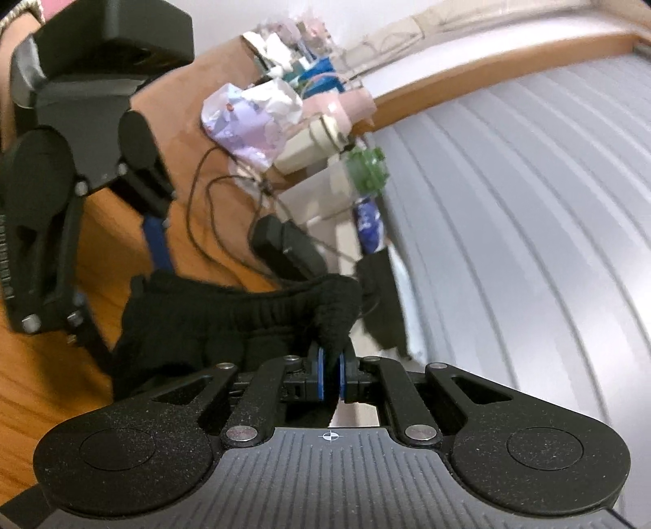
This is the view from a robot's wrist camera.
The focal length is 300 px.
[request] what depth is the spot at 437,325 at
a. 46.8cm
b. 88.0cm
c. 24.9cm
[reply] a
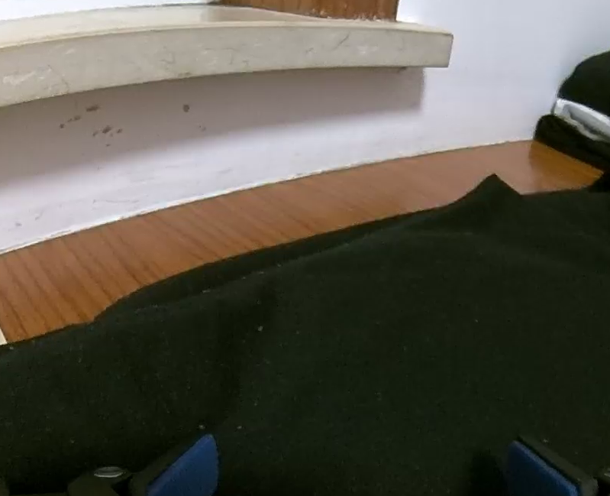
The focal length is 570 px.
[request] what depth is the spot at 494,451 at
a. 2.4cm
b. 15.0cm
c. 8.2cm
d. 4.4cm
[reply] b
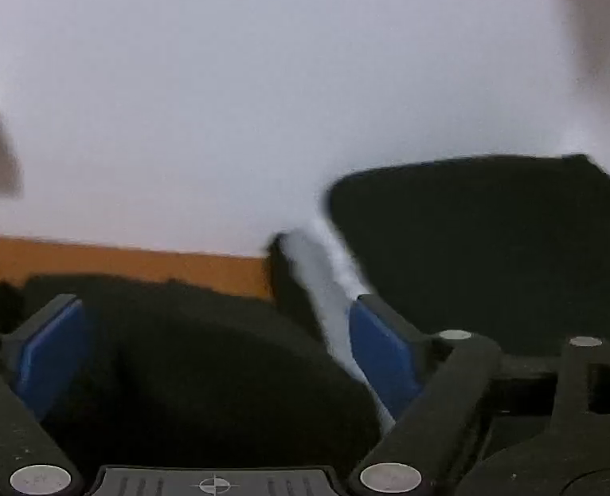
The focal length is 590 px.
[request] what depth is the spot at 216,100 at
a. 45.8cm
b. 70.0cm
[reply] a
